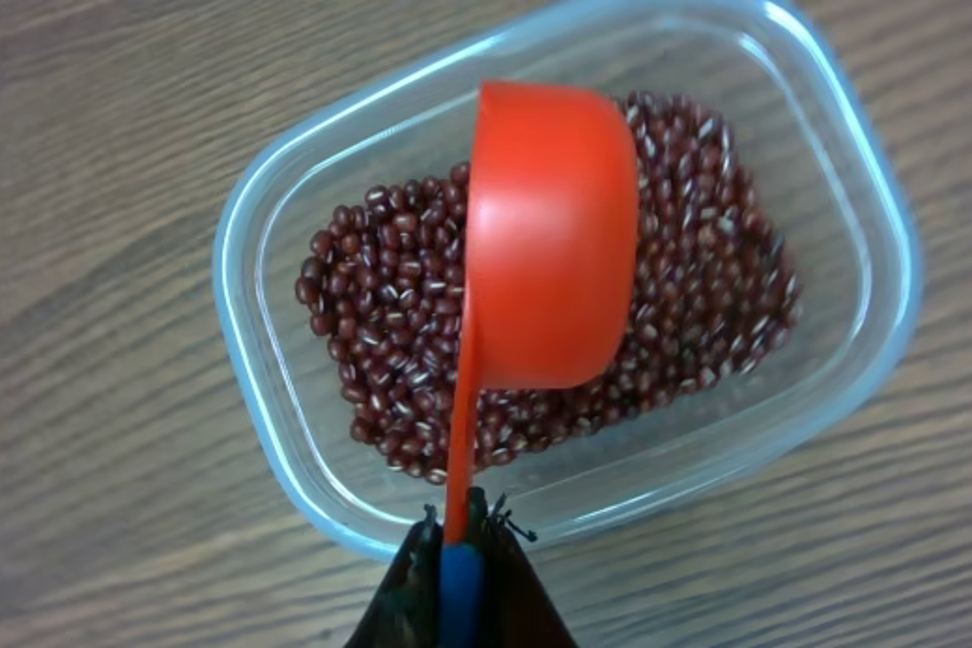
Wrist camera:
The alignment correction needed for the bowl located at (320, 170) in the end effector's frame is 0.041m to the left and 0.044m up.
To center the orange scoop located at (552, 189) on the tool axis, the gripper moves 0.012m to the right and 0.051m up.
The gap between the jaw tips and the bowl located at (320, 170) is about 0.106m.
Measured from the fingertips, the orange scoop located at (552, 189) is 0.060m away.
